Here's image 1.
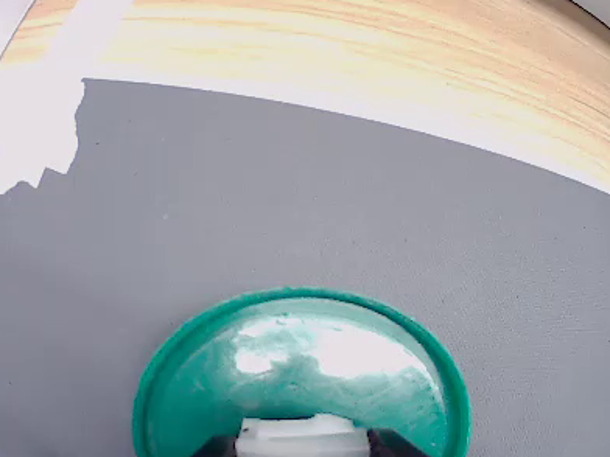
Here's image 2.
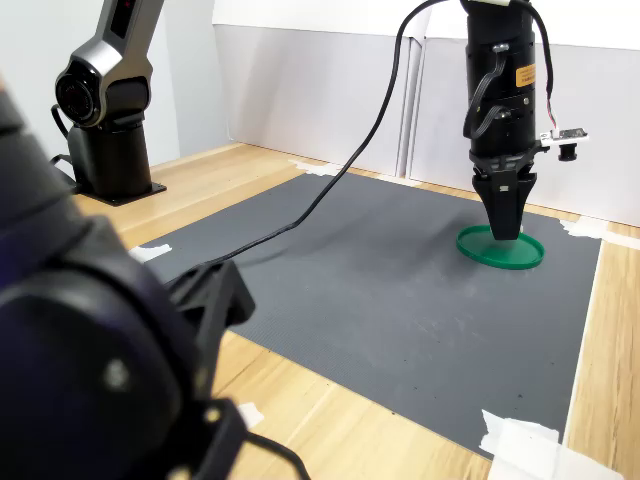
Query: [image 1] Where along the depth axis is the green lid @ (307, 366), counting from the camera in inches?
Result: Looks like 4 in.
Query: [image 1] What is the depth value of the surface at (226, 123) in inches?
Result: Roughly 5 in.
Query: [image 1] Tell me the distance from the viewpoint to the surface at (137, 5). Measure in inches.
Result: The surface at (137, 5) sits about 5 in away.
